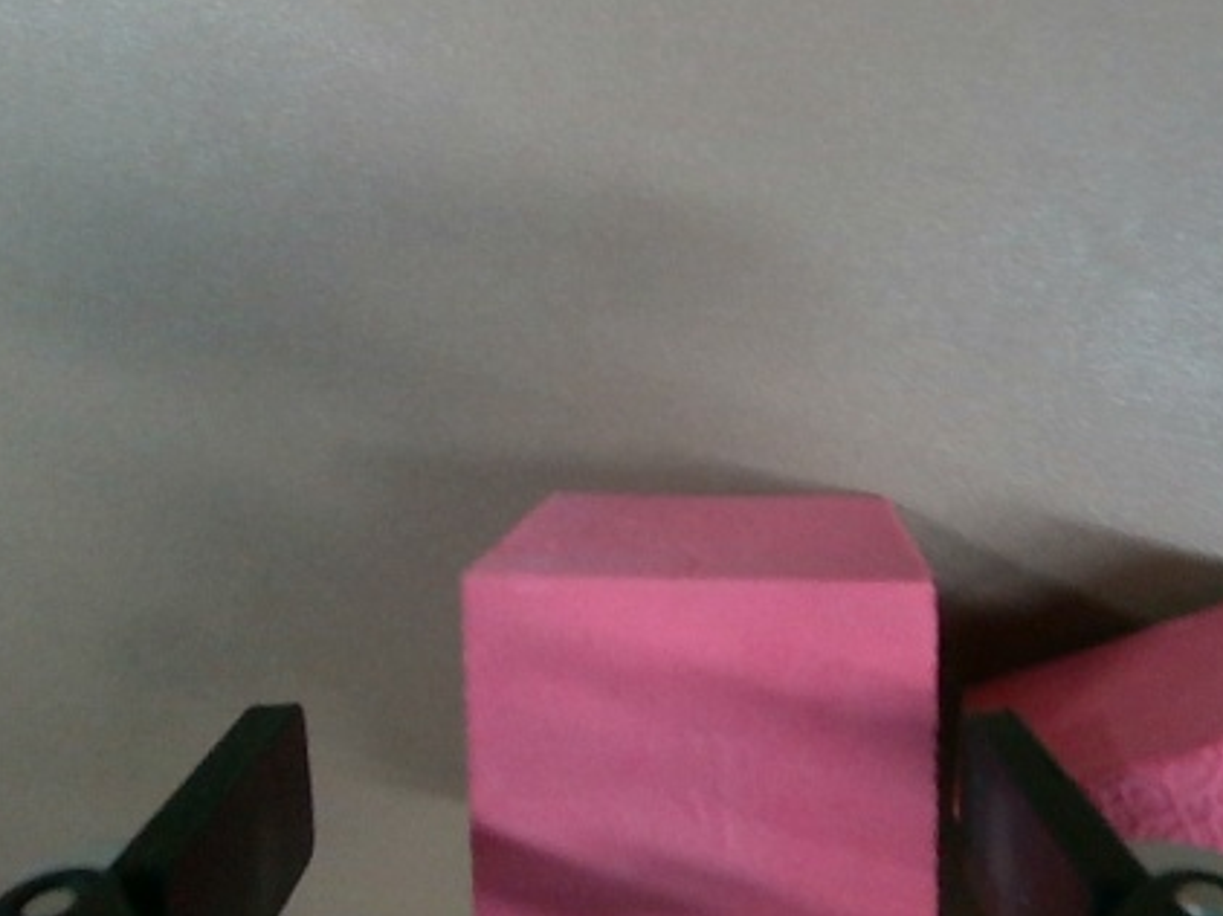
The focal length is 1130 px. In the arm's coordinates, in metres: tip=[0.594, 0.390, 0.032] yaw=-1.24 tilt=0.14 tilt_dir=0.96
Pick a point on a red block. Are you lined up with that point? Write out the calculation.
Red block: at (702, 752)
Where the gripper would land: (640, 714)
Error right in the picture ≈ 0.011 m
Error up in the picture ≈ 0.006 m, ignoring height (the point only appears below the landing spot because of the viewpoint)
Picture right, in the arm's axes = (cos(yaw), sin(yaw)) = (cos(-1.24), sin(-1.24)) = (0.325, -0.946)
Picture up, in the arm's axes = (-sin(yaw), cos(yaw)) = (0.946, 0.325)
Move = error right · picture right + error up · picture up = 0.011 · (0.325, -0.946) + 0.006 · (0.946, 0.325) = (0.009, -0.008) m
New position = tip + move = (0.594, 0.390) + (0.009, -0.008) = (0.603, 0.382) m
Length of the move = √(0.009² + (-0.008)²) = 0.012 m
Lined up (within 0.02 m)? 0.012 < 0.02, so yes
